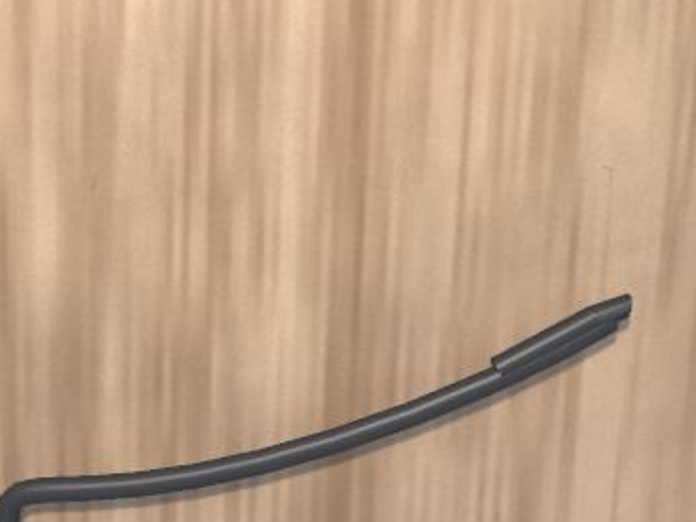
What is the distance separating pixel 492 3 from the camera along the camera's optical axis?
21.4 centimetres

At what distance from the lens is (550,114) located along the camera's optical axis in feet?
0.727

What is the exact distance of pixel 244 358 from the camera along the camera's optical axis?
224 mm

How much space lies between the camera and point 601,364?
236 mm

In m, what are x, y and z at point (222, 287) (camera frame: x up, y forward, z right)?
(-0.006, 0.220, -0.031)

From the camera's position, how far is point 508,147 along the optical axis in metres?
0.222

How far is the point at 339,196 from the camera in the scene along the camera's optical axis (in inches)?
8.62

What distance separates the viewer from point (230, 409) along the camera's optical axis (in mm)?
227

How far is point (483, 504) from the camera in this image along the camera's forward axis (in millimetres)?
240

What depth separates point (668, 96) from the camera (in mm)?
224
